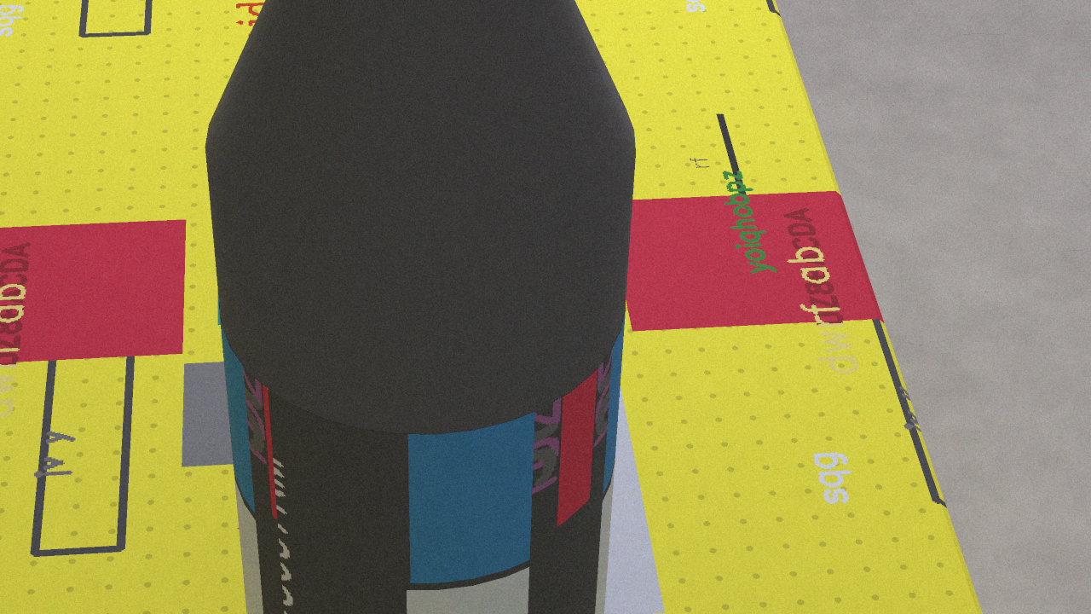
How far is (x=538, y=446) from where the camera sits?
39.5cm

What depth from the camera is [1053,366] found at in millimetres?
1621

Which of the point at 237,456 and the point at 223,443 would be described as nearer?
the point at 237,456

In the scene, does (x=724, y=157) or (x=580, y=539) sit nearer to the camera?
(x=580, y=539)

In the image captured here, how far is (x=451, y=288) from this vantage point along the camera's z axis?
0.36 m

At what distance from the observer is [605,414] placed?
0.41 m

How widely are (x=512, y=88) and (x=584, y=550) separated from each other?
111mm

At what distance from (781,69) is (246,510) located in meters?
0.36

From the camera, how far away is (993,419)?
157.6cm

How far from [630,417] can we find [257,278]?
0.801 ft

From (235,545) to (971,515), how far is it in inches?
39.85

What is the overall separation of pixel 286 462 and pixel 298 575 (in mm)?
29

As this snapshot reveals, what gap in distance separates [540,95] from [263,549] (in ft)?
0.38

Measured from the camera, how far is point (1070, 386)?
1.60 metres

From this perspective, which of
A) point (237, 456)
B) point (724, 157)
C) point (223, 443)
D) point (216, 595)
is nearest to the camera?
point (237, 456)

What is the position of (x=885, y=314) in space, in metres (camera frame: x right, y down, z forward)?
(0.257, 0.005, 1.660)

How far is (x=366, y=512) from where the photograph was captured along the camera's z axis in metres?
0.40

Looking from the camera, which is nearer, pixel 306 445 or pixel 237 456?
pixel 306 445

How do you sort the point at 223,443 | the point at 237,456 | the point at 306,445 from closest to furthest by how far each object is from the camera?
the point at 306,445
the point at 237,456
the point at 223,443

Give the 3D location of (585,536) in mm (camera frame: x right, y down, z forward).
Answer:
(8, 45, 426)

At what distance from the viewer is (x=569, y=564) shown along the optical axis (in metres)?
0.42

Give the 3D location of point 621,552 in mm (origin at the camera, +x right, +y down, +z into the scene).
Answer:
(20, 63, 567)

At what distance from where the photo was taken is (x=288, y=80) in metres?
0.36
